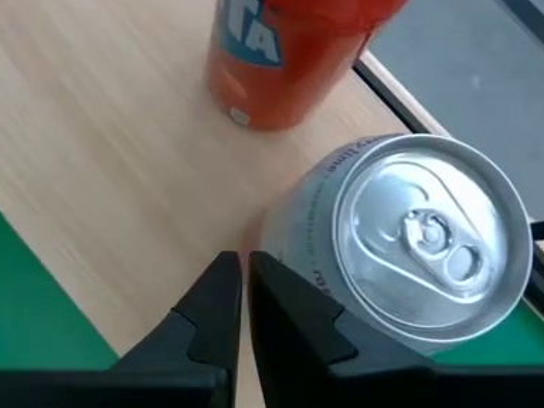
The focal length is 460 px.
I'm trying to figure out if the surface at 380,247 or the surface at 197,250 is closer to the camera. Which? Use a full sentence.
In the comparison between the surface at 380,247 and the surface at 197,250, the closer to the camera is the surface at 380,247.
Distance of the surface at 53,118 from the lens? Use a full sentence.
From where the picture was taken, the surface at 53,118 is about 9.0 inches away.
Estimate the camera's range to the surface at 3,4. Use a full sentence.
The range from the camera to the surface at 3,4 is 9.1 inches.
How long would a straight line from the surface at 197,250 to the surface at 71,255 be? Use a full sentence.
The distance from the surface at 197,250 to the surface at 71,255 is 2.5 inches.
